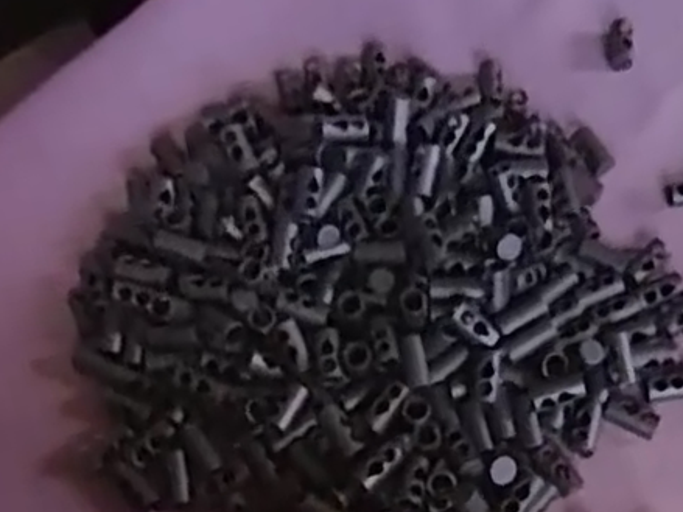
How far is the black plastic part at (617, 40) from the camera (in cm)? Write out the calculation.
Endpoints: (617, 17), (619, 72)
True span: about 2.2 cm
Span in the image = sqrt((619 - 617)^2 + (72 - 17)^2) = 55 px
Focal length: about 960 px
Distance = focal length * true span / span in the image = 960 * 2.2 / 55 = 38.4 cm
